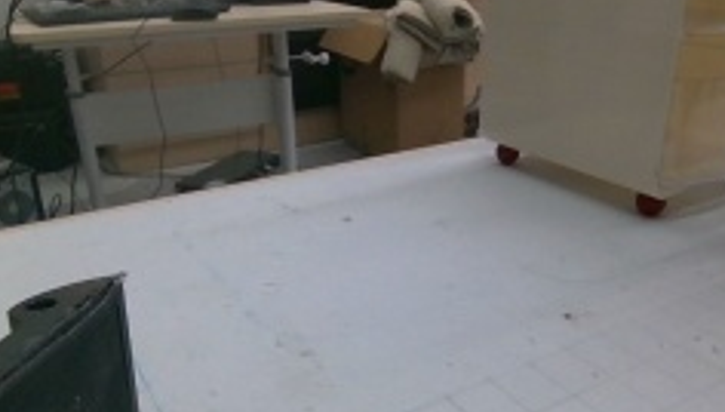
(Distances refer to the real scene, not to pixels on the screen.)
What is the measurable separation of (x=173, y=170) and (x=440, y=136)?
1.03 m

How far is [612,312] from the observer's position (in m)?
0.30

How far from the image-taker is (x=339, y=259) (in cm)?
35.8

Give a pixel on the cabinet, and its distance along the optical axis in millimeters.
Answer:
(634,41), 372 millimeters

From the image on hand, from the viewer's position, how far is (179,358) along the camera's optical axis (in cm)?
27.4

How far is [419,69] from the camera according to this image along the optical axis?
2444 millimetres

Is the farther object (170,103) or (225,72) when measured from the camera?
(225,72)

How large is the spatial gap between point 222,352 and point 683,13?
0.28m

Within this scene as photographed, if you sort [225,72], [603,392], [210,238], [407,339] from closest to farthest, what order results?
[603,392]
[407,339]
[210,238]
[225,72]

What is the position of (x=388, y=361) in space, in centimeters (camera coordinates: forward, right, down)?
(26.7, 1.1, 6.3)

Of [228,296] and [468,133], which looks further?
[468,133]

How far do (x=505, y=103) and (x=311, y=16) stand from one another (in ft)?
4.10

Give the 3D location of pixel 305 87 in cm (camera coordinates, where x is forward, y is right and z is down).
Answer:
(276.6, -22.8, -47.2)

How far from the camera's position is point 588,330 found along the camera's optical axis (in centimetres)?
28.4

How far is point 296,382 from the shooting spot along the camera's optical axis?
256 millimetres

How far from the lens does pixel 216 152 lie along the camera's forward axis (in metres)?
2.18

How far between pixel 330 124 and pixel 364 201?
96.58 inches

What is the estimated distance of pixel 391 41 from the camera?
236.5cm
